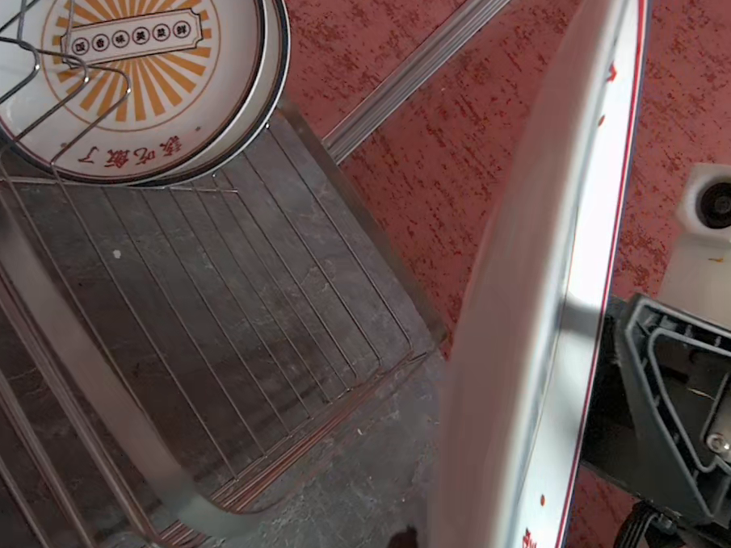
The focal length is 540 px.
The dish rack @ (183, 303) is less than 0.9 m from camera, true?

Yes

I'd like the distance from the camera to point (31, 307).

0.188 m

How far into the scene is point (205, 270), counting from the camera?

0.457 m

